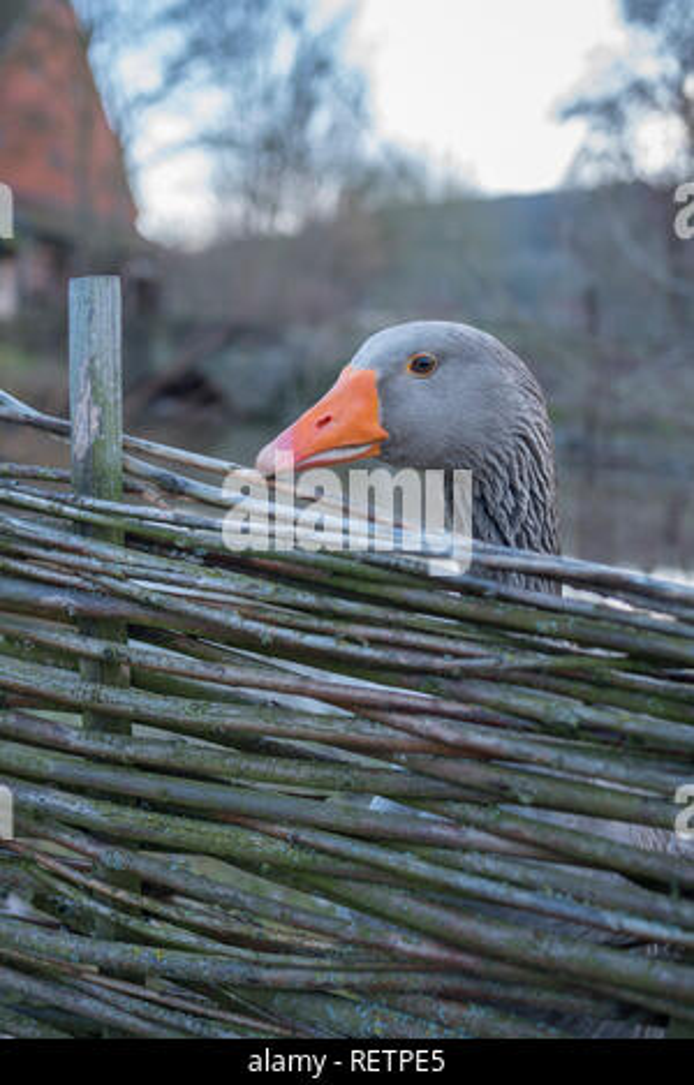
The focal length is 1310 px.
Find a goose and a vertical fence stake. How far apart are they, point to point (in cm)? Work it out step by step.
Goose: at (452, 433), depth: about 87.8 cm
Vertical fence stake: at (98, 463), depth: about 75.7 cm
Difference across the image: about 21.5 cm
Depth difference = 87.8 - 75.7 = 12.1 cm
Straight-line distance = sqrt(difference across the image^2 + depth difference^2) = sqrt(21.5^2 + 12.1^2) = 24.7 cm
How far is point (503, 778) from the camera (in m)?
0.692
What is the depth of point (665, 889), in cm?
69.1
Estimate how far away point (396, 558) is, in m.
0.697
